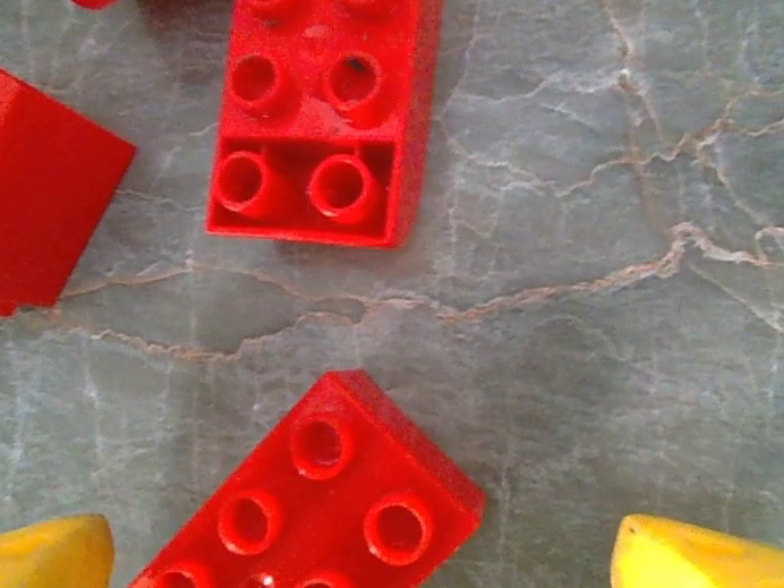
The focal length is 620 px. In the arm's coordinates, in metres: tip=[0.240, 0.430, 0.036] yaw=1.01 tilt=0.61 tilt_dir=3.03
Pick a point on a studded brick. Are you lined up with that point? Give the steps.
Studded brick: at (293, 557)
Spot straight below the gripper: (364, 546)
Offset right in the picture ~ -0.009 m
Offset up in the picture ~ -0.001 m
Picture right, in the arm's axes = (cos(yaw), sin(yaw)) = (cos(1.01), sin(1.01)) = (0.532, 0.847)
Picture up, in the arm's axes = (-sin(yaw), cos(yaw)) = (-0.847, 0.532)
Move = offset right * picture right + offset up * picture up = -0.009 * (0.532, 0.847) + (-0.001) * (-0.847, 0.532) = (-0.004, -0.008) m
New position = tip + move = (0.240, 0.430) + (-0.004, -0.008) = (0.236, 0.422) m
Distance to move = sqrt((-0.004)**2 + (-0.008)**2) = 0.009 m
Lined up (within 0.02 m)? 0.009 < 0.02, so yes
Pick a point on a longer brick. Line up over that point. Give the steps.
Longer brick: at (324, 82)
Spot straight below the gripper: (364, 546)
Offset right in the picture ~ -0.004 m
Offset up in the picture ~ 0.070 m
Picture right, in the arm's axes = (cos(yaw), sin(yaw)) = (cos(1.01), sin(1.01)) = (0.532, 0.847)
Picture up, in the arm's axes = (-sin(yaw), cos(yaw)) = (-0.847, 0.532)
Move = offset right * picture right + offset up * picture up = -0.004 * (0.532, 0.847) + 0.070 * (-0.847, 0.532) = (-0.061, 0.034) m
New position = tip + move = (0.240, 0.430) + (-0.061, 0.034) = (0.179, 0.464) m
Distance to move = sqrt((-0.061)**2 + 0.034**2) = 0.070 m
Lined up to begin with (within 0.02 m)? 0.070 >= 0.02, so no
